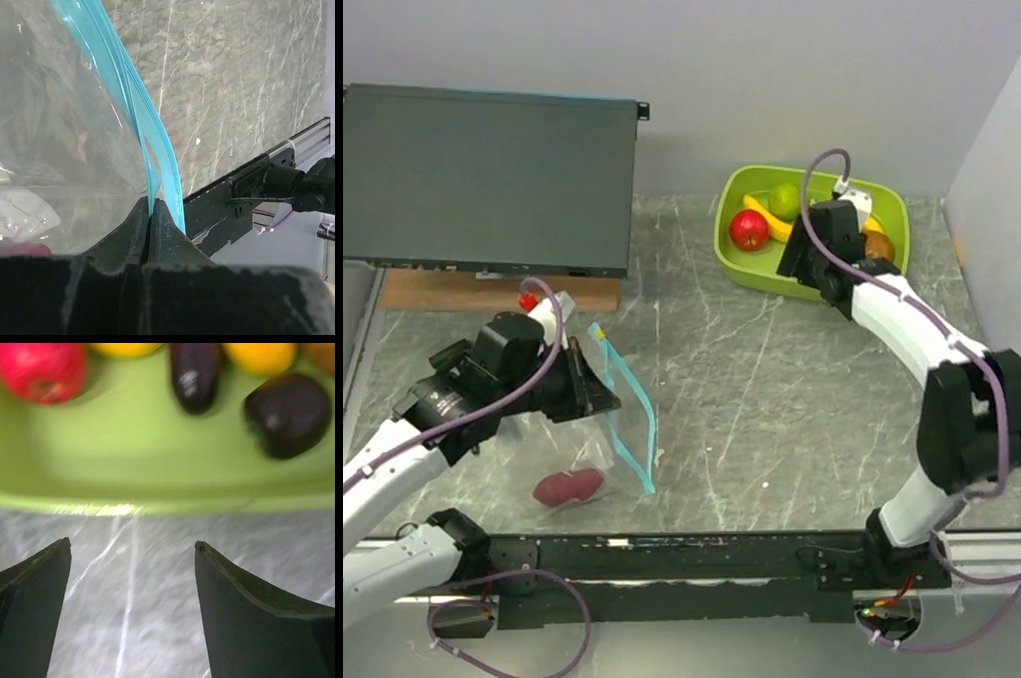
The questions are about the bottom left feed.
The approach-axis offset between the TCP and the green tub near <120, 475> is 13 cm.
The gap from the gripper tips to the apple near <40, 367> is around 18 cm.
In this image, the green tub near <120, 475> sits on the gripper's left.
